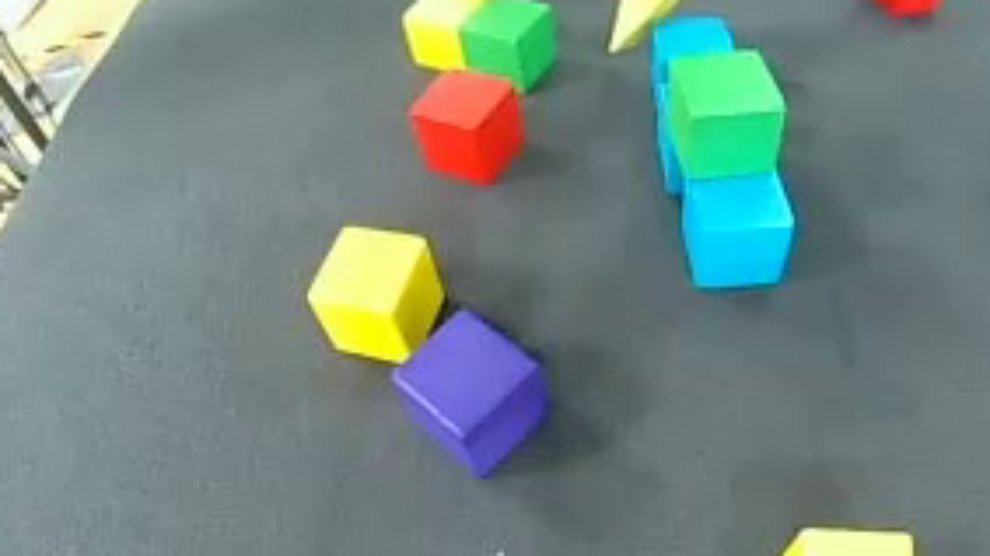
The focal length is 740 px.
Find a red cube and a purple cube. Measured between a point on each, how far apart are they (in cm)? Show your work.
Red cube: pixel (470, 113), depth ≈ 25.8 cm
Purple cube: pixel (470, 382), depth ≈ 19.8 cm
Offset across the image ≈ 9.4 cm
Depth offset = 25.8 − 19.8 = 6.0 cm
Total distance = √(offset across the image² + depth offset²) = √(9.4² + 6.0²) = 11.2 cm
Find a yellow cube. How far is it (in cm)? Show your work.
Location: (376, 295)
Opposite edges: (362, 355), (389, 232)
Size in the image = √((389 − 362)² + (355 − 232)²) = 126 px
Real size ≈ 4.0 cm
Depth = focal length × real size ÷ size in the image = 740 × 4.0 ÷ 126 = 23.5 cm
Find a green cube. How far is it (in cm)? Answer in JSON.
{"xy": [725, 106], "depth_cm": 20.4}
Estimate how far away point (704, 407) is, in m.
0.219
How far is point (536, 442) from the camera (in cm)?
22.0
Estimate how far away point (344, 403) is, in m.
0.235
